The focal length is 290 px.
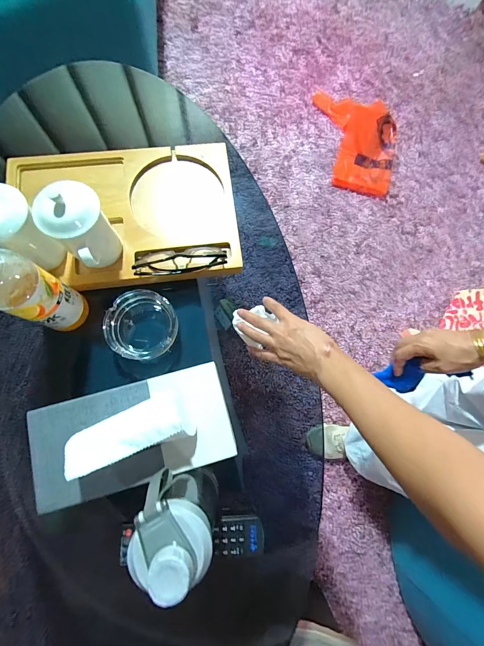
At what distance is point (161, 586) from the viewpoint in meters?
0.223

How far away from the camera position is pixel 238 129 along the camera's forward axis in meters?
1.191

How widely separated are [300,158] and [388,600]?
1464 millimetres

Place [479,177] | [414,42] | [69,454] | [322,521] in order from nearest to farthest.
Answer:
[69,454]
[322,521]
[479,177]
[414,42]

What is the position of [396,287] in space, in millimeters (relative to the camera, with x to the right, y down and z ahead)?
(538, -124, 1014)

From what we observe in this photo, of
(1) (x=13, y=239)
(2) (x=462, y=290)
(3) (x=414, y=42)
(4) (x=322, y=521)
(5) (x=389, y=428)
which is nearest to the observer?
(5) (x=389, y=428)

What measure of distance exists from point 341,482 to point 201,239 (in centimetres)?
78.5

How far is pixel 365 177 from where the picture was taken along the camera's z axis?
111.0 centimetres

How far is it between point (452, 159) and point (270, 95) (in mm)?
821

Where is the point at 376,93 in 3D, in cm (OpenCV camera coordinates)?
(59.6, -101.1, 128.8)

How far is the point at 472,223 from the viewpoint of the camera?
1126mm

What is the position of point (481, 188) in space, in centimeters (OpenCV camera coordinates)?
(96.6, -54.3, 117.7)

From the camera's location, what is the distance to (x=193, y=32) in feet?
5.043

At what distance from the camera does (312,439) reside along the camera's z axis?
84.3 centimetres

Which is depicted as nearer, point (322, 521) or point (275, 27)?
point (322, 521)

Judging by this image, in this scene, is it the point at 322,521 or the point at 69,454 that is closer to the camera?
the point at 69,454

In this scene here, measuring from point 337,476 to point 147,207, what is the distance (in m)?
0.857

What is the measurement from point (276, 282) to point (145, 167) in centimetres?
56.0

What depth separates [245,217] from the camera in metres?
1.054

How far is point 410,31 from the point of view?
4.972ft

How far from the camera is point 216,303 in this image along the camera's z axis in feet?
3.135

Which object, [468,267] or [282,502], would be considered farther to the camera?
[468,267]

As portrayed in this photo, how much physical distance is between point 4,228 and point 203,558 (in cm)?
45.0
